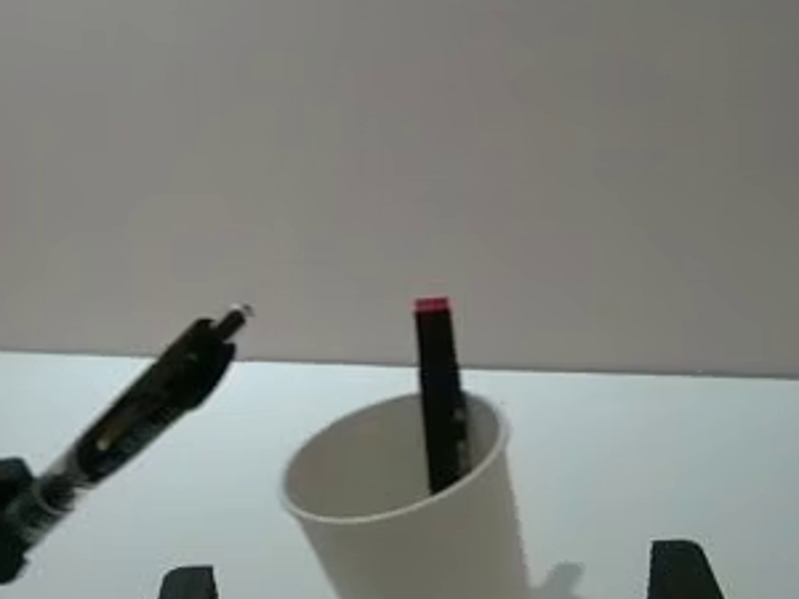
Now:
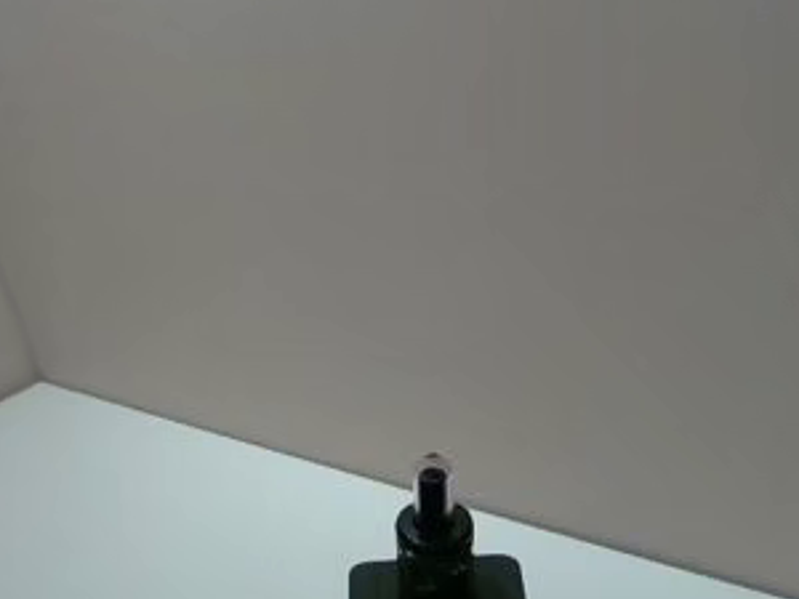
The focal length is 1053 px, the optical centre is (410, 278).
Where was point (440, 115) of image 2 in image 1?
[278, 47]
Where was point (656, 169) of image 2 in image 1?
[440, 65]
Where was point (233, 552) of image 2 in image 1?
hidden
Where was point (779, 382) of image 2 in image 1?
[540, 208]
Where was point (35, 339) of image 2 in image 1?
out of view
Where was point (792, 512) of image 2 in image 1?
[561, 306]
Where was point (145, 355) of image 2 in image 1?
[25, 301]
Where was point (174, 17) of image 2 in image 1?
out of view
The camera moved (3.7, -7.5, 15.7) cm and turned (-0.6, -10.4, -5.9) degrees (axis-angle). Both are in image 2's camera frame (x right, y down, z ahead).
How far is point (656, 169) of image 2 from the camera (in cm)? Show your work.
In image 1: (440, 65)
Lens distortion: small
Without the rotation = (440, 65) rotated by (0.6, 10.4, 5.9) degrees = (658, 63)
Disparity in y = 63 - 169 = -106 px
Pixels from centre = 63 - 278 = -215 px
Depth = (focal length × move down - pixels from centre × move ahead) / disparity = (1053 × (-7.5) - (-215) × 15.7) / (-106) = (-7897.5 - (-3375.5)) / (-106) = -4522 / (-106) = 42.7 cm
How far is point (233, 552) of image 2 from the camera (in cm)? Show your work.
In image 1: hidden, so can't triangulate
Depth ≈ 60.5 cm
